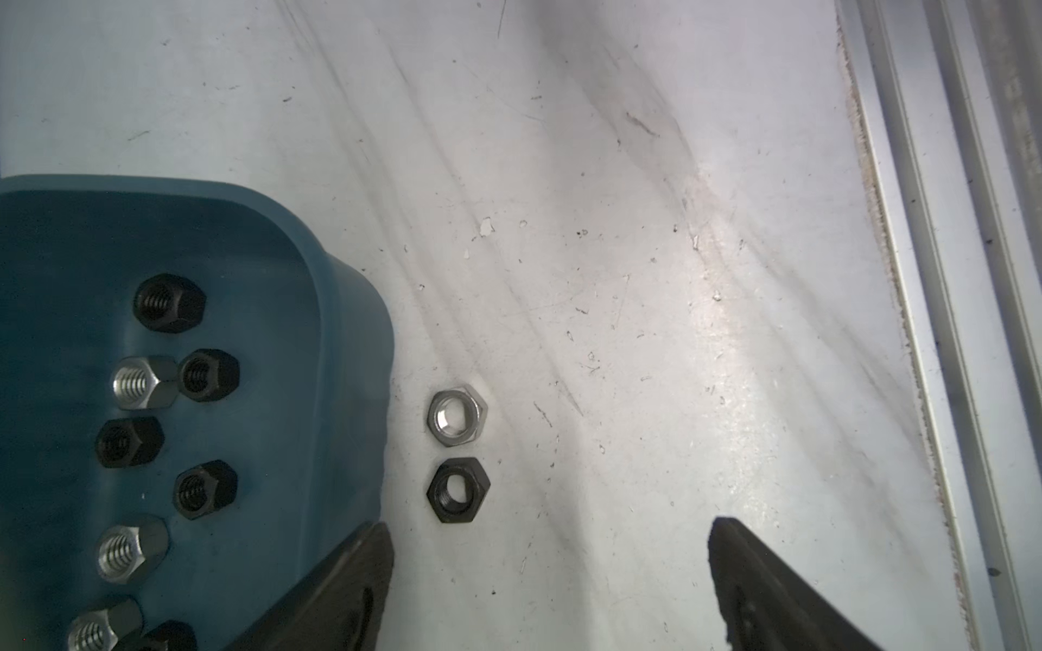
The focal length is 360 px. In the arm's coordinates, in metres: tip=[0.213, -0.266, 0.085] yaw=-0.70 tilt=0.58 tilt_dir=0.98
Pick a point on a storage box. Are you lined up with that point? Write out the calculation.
Storage box: pixel (338, 316)
Where the gripper would land: (545, 462)
Offset right in the picture ~ -0.059 m
Offset up in the picture ~ 0.055 m
Picture right, in the arm's axes = (cos(yaw), sin(yaw)) = (cos(-0.70), sin(-0.70)) = (0.765, -0.644)
Picture up, in the arm's axes = (-sin(yaw), cos(yaw)) = (0.644, 0.765)
Move = offset right * picture right + offset up * picture up = -0.059 * (0.765, -0.644) + 0.055 * (0.644, 0.765) = (-0.010, 0.080) m
Goal = tip + move = (0.213, -0.266) + (-0.010, 0.080) = (0.203, -0.186) m
Length of the move = sqrt((-0.010)**2 + 0.080**2) = 0.081 m
Lined up (within 0.02 m)? 0.081 >= 0.02, so no
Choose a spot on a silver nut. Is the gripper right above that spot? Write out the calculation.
Silver nut: pixel (456, 415)
Where the gripper would land: (545, 462)
Offset right in the picture ~ -0.041 m
Offset up in the picture ~ 0.019 m
Picture right, in the arm's axes = (cos(yaw), sin(yaw)) = (cos(-0.70), sin(-0.70)) = (0.765, -0.644)
Picture up, in the arm's axes = (-sin(yaw), cos(yaw)) = (0.644, 0.765)
Move = offset right * picture right + offset up * picture up = -0.041 * (0.765, -0.644) + 0.019 * (0.644, 0.765) = (-0.019, 0.041) m
Goal = tip + move = (0.213, -0.266) + (-0.019, 0.041) = (0.194, -0.225) m
Length of the move = sqrt((-0.019)**2 + 0.041**2) = 0.045 m
Lined up (within 0.02 m)? 0.045 >= 0.02, so no
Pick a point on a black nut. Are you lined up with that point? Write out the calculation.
Black nut: pixel (458, 490)
Where the gripper would land: (545, 462)
Offset right in the picture ~ -0.039 m
Offset up in the picture ~ -0.012 m
Picture right, in the arm's axes = (cos(yaw), sin(yaw)) = (cos(-0.70), sin(-0.70)) = (0.765, -0.644)
Picture up, in the arm's axes = (-sin(yaw), cos(yaw)) = (0.644, 0.765)
Move = offset right * picture right + offset up * picture up = -0.039 * (0.765, -0.644) + (-0.012) * (0.644, 0.765) = (-0.038, 0.016) m
Goal = tip + move = (0.213, -0.266) + (-0.038, 0.016) = (0.175, -0.250) m
Length of the move = sqrt((-0.038)**2 + 0.016**2) = 0.041 m
Lined up (within 0.02 m)? 0.041 >= 0.02, so no
